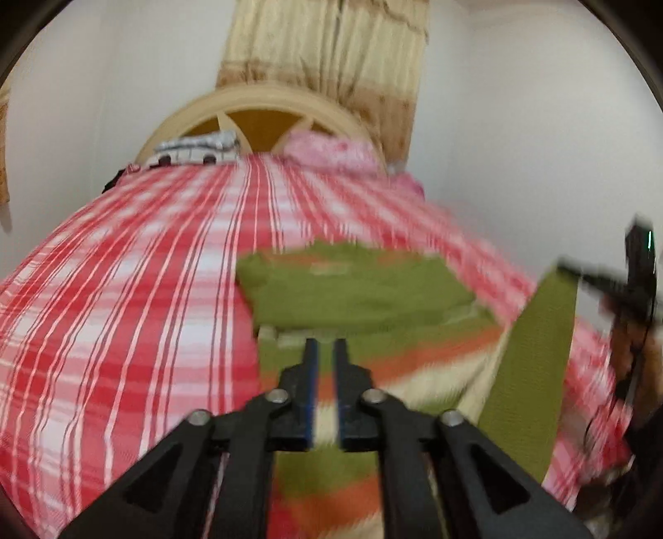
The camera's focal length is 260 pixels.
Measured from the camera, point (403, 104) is 62.3 inches away.
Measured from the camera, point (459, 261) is 23.2 inches away.
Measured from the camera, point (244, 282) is 13.3 inches away.
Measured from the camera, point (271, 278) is 13.2 inches away.
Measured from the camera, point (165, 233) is 18.5 inches away.
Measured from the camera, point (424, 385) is 9.6 inches away.
